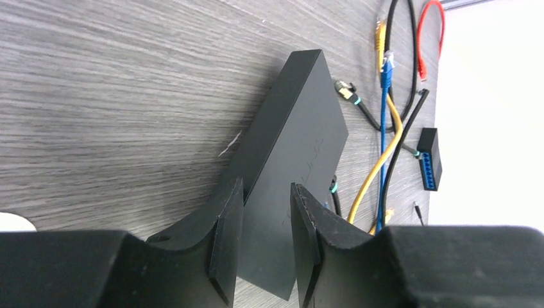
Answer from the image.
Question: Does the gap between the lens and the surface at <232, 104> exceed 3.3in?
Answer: Yes.

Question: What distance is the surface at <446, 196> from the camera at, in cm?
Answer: 72cm.

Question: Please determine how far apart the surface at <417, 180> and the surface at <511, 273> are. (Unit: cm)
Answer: 64cm.

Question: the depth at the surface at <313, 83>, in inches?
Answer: 8in.

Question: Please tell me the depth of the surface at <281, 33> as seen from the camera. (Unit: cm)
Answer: 22cm.

